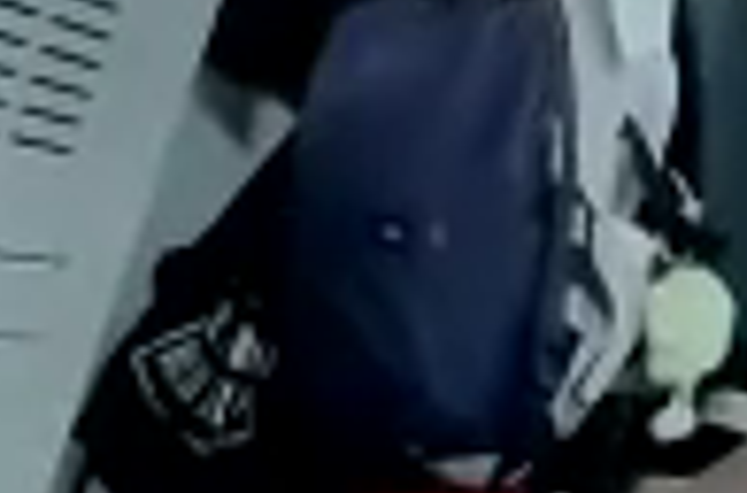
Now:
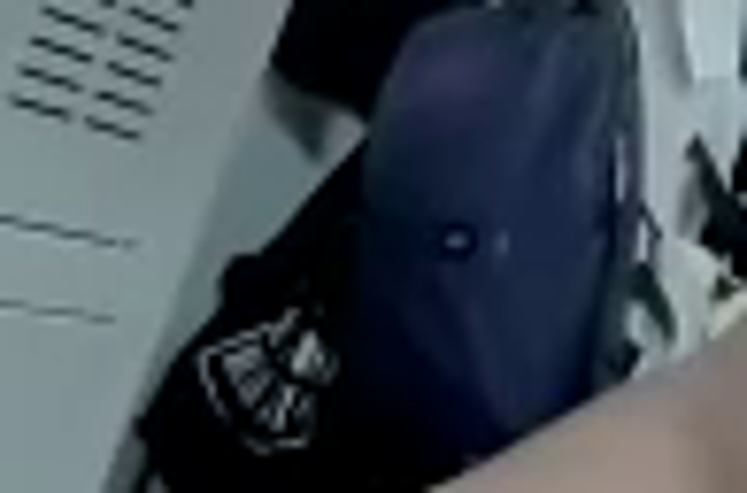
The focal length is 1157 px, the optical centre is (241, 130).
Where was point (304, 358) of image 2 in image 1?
[241, 352]
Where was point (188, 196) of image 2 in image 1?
[121, 208]
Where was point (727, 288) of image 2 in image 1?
[663, 267]
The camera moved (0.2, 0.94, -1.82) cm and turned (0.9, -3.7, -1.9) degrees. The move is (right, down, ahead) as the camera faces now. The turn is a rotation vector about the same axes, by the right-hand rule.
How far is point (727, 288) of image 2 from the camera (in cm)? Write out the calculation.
Match in image 1: (663, 267)
Lens distortion: too large to triangulate
Depth by eye ≈ 93.8 cm
